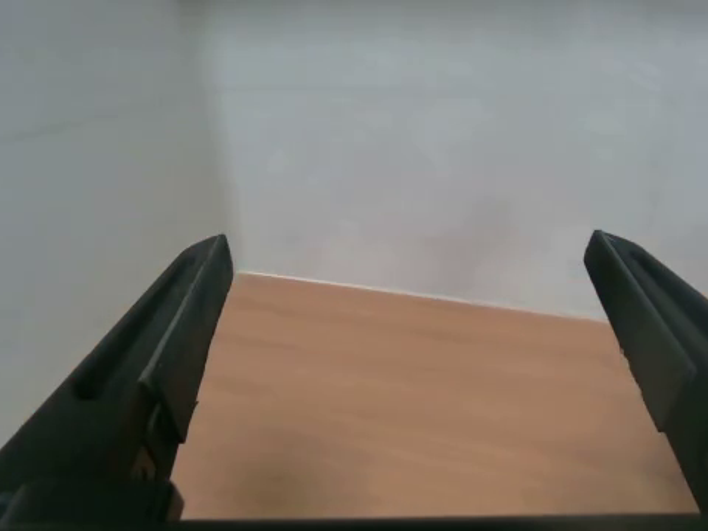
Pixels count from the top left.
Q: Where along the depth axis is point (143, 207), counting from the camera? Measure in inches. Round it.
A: Approximately 32 in
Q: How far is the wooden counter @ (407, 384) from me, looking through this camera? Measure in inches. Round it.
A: Approximately 30 in
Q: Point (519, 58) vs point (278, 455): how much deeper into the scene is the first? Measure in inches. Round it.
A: Approximately 5 in
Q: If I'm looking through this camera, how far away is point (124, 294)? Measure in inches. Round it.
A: Approximately 32 in
